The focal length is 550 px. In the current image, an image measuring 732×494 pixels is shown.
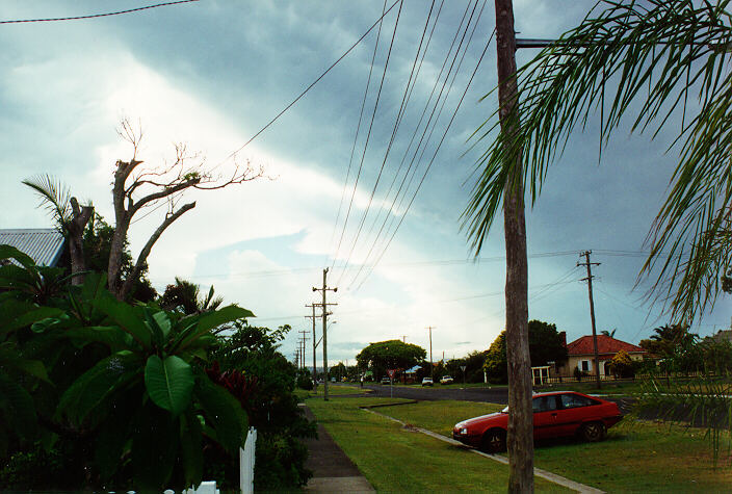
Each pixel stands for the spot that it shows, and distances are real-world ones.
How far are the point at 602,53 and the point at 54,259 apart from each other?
21.2 meters

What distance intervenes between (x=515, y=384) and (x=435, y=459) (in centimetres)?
715

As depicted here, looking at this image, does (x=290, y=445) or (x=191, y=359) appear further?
(x=290, y=445)

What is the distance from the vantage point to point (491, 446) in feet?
47.1

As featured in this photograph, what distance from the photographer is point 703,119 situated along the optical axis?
2.10m

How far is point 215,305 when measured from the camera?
15.8m

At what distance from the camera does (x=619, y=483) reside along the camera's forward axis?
9852mm

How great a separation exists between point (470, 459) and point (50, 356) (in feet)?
40.6

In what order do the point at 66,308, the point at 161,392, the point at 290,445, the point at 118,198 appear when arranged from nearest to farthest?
the point at 161,392, the point at 66,308, the point at 290,445, the point at 118,198

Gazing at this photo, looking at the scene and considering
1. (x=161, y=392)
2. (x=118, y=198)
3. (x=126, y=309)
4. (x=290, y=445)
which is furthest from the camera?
(x=118, y=198)

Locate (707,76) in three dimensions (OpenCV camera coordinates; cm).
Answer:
(134, -67, 214)

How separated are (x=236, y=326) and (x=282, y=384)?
56.5 inches

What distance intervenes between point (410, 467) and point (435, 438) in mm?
6164

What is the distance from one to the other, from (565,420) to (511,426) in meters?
9.57

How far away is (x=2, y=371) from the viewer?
1945 millimetres

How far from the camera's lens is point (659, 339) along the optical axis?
4129 mm

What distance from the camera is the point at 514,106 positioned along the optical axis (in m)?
2.30

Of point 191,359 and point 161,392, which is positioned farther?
point 191,359

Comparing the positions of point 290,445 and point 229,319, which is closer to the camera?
point 229,319

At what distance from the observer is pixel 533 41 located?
7086 mm

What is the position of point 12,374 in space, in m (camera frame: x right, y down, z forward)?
(-1.31, 0.48, 2.04)

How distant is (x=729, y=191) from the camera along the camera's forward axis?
84.0 inches

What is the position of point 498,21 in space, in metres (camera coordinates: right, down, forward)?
(1.69, -2.87, 6.98)
